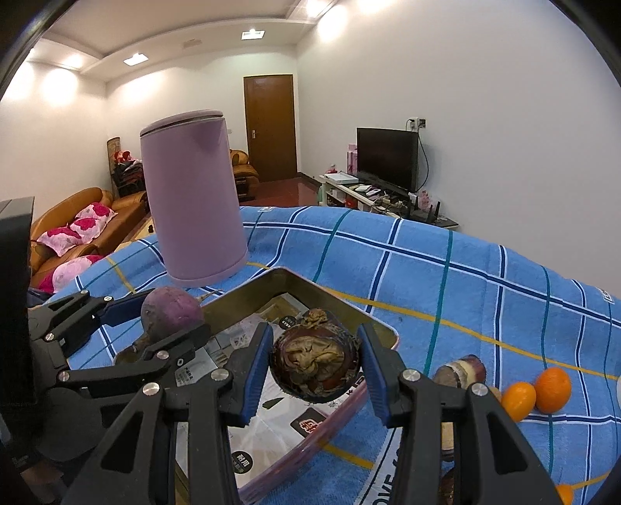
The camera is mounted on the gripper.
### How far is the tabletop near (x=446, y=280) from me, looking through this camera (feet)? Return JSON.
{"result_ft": 0.8}

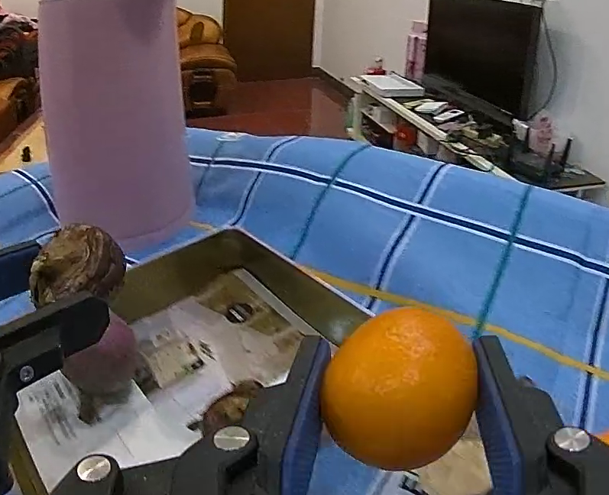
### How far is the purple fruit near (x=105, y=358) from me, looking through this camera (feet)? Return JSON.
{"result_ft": 0.7}

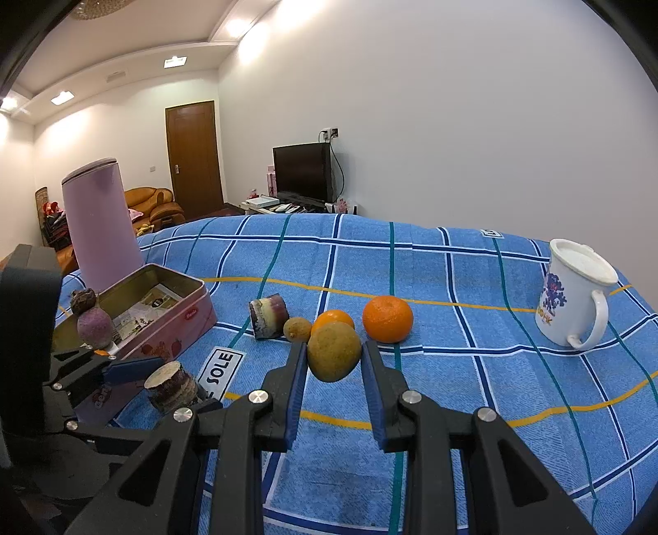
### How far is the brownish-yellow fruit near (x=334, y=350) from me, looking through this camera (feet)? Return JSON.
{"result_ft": 0.4}

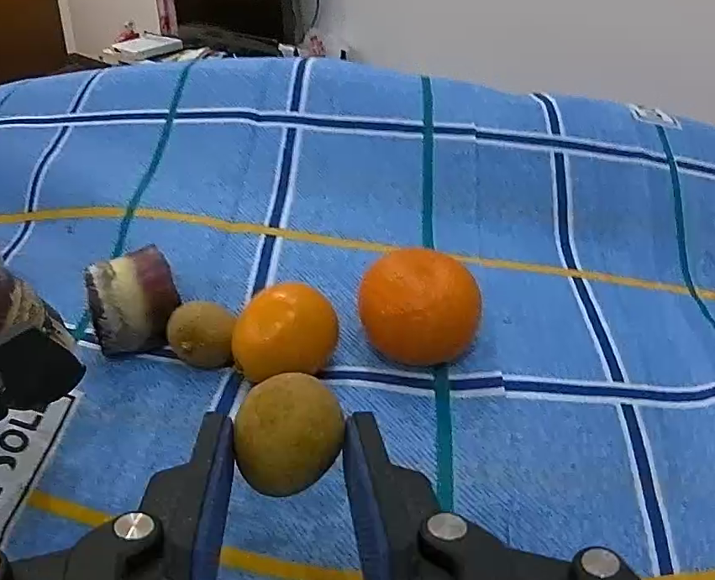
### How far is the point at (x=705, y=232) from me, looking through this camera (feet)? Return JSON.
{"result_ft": 0.8}

